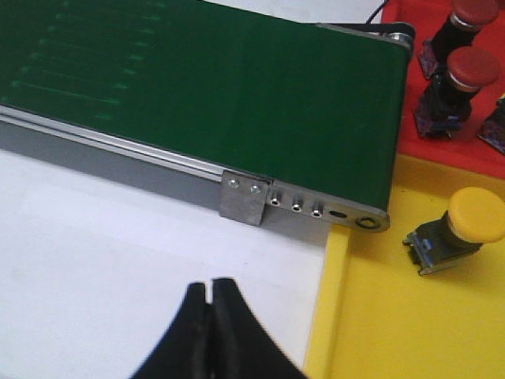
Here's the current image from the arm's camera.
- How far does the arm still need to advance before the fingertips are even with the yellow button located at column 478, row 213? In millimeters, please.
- Looks like 173 millimeters.
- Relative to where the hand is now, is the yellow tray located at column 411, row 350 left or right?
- right
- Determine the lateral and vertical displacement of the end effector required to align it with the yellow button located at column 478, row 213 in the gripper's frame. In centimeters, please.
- Move the gripper 16.5 centimeters to the right and 4.5 centimeters down.
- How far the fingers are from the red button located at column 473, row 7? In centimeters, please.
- 38.7 centimeters in a straight line.
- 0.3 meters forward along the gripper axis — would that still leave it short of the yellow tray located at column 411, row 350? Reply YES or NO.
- NO
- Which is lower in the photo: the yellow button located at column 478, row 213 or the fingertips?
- In the photo, the fingertips appear lower than the yellow button located at column 478, row 213.
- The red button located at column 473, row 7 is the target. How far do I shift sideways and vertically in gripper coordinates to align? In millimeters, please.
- To center the red button located at column 473, row 7 on the tool axis, the gripper moves 212 millimeters to the right and 77 millimeters up.
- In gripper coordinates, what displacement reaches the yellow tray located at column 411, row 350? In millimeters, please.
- The fingertips will meet the yellow tray located at column 411, row 350 after a gripper-frame move of 138 millimeters to the right, 148 millimeters down and 170 millimeters forward.
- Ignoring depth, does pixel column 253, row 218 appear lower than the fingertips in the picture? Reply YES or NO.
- NO.
